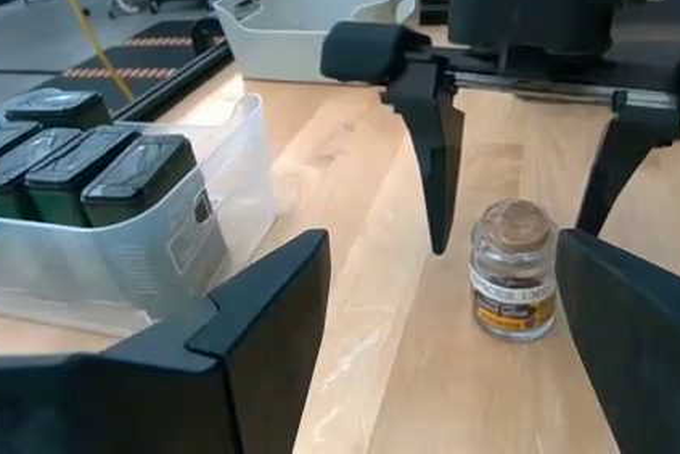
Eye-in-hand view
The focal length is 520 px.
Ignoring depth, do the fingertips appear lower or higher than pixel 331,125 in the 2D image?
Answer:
In the 2D image, the fingertips appear lower than pixel 331,125.
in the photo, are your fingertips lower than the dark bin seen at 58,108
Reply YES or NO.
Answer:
YES.
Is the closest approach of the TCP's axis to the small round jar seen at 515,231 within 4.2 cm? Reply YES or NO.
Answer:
NO.
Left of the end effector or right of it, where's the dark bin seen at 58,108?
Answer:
With respect to the fingers, the dark bin seen at 58,108 is located on the left.
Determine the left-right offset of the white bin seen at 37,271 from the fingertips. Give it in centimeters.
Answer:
The side-to-side move that centers the gripper on the white bin seen at 37,271 is 18.7 cm to the left.
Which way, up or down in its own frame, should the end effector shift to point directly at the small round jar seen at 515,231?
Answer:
For pointing at the small round jar seen at 515,231, the required vertical shift in the gripper's own frame is down.
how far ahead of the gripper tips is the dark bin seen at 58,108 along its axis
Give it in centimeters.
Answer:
The dark bin seen at 58,108 lies ahead of the gripper tips, along the gripper axis, by 21.6 cm.
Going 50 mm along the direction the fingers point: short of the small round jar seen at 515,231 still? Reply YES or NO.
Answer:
YES.
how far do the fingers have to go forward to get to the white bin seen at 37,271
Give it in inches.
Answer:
Along where the gripper points, the separation between its tips and the white bin seen at 37,271 is 5.0 in.
